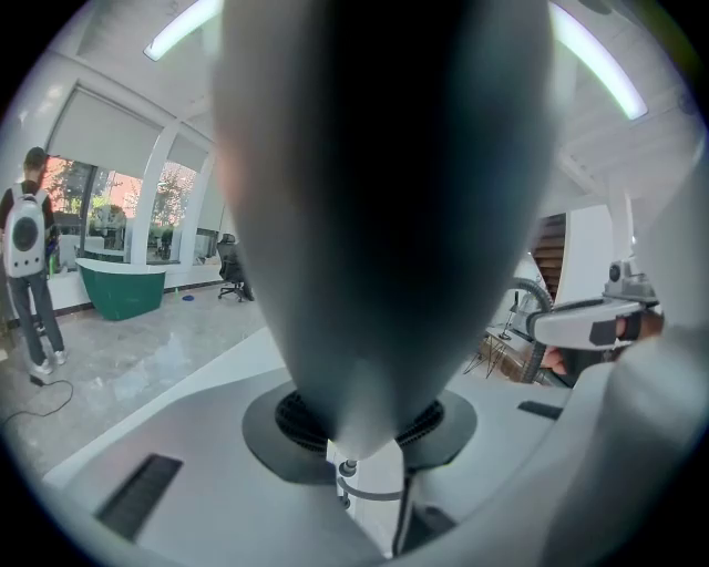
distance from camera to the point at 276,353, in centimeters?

Approximately 101.9 centimeters.

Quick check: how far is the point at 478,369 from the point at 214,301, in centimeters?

Approximately 434.8 centimeters.

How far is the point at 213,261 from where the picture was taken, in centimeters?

Approximately 299.3 centimeters.

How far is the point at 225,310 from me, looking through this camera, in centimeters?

Approximately 220.3 centimeters.

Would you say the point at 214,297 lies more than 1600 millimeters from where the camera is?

Yes.

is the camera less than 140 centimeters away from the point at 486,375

No.

